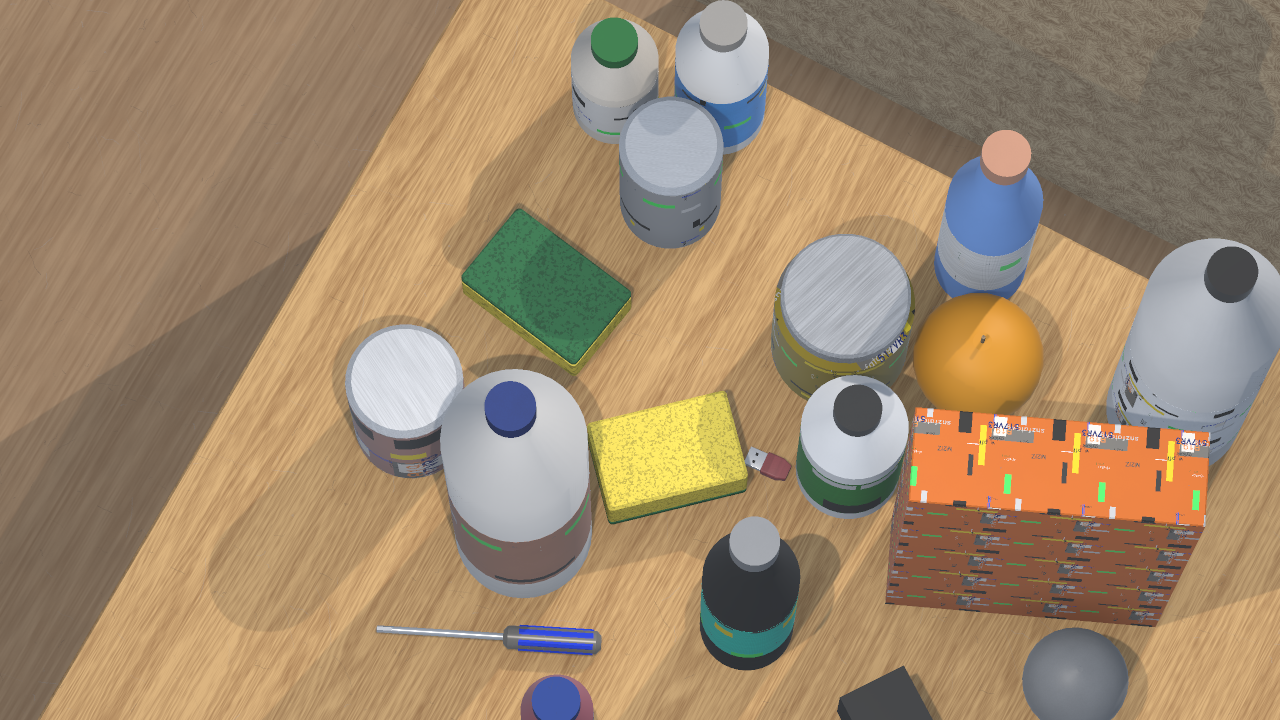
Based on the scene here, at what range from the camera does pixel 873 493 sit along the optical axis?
2928 mm

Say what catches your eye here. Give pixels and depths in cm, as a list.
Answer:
- box (1045,516): 270.8 cm
- bottle (725,70): 291.6 cm

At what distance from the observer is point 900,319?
114.08 inches

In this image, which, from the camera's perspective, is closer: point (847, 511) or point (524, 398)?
point (524, 398)

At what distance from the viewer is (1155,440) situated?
271.2 centimetres

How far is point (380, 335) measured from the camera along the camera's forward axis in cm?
290.1

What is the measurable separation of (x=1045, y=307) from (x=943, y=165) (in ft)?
3.150

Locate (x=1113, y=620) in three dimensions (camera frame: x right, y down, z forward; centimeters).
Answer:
(30.2, 16.6, 295.4)

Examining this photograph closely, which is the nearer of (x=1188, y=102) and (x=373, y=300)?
(x=373, y=300)

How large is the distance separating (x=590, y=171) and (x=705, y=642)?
32.7cm

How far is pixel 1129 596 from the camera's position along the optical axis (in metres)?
2.886

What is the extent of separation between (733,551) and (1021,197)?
303mm

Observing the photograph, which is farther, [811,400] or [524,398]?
[811,400]

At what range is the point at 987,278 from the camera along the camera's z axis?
2.956 metres

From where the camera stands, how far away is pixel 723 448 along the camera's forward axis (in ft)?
9.690

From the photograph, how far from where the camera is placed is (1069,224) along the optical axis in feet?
12.982

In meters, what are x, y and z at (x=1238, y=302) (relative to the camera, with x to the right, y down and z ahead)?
(0.351, -0.034, 2.715)

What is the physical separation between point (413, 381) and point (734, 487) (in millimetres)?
226
